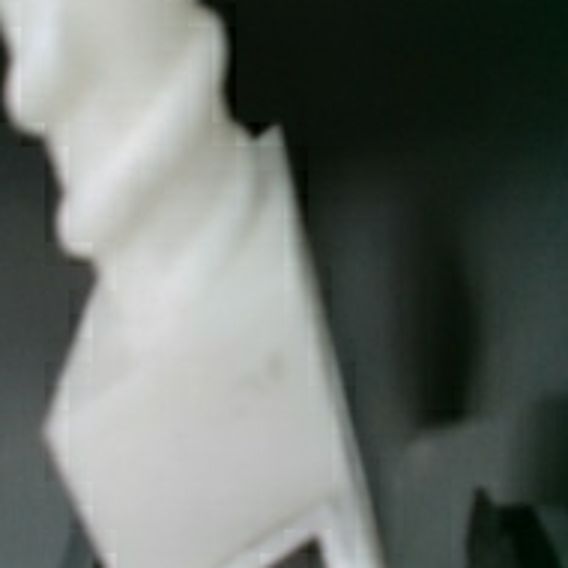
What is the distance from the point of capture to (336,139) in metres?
0.078

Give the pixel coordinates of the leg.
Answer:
(204, 345)

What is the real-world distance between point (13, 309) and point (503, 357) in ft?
0.291

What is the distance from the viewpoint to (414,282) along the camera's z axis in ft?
0.280

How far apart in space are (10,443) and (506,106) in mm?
93

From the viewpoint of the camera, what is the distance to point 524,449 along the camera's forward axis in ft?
0.316

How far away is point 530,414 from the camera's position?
94mm

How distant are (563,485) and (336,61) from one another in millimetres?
72

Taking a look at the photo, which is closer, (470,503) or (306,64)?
(306,64)

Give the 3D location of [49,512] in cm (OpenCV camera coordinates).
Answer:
(-4.5, 2.5, 9.1)

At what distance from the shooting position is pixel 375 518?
0.321ft

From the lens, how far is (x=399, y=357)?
0.292 feet

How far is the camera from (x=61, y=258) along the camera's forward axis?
79 mm

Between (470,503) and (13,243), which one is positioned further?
(470,503)

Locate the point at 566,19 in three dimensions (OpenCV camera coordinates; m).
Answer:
(0.046, -0.024, 0.076)

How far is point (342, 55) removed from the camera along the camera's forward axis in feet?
0.246
